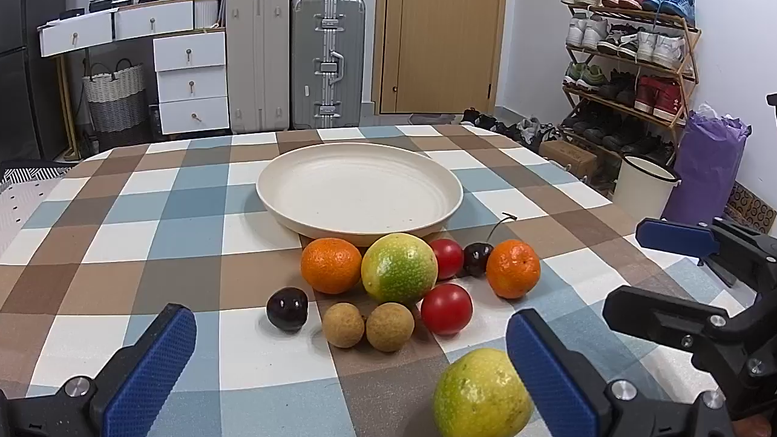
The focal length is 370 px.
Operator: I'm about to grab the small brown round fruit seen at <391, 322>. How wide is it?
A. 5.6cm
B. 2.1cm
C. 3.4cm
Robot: C
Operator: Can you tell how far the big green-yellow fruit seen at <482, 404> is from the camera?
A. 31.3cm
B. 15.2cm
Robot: B
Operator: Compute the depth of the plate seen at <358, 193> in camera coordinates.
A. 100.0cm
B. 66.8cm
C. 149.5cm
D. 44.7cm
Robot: D
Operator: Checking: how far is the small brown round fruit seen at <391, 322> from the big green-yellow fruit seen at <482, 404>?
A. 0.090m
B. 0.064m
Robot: A
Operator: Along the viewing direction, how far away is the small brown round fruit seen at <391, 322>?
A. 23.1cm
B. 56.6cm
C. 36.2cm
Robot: A
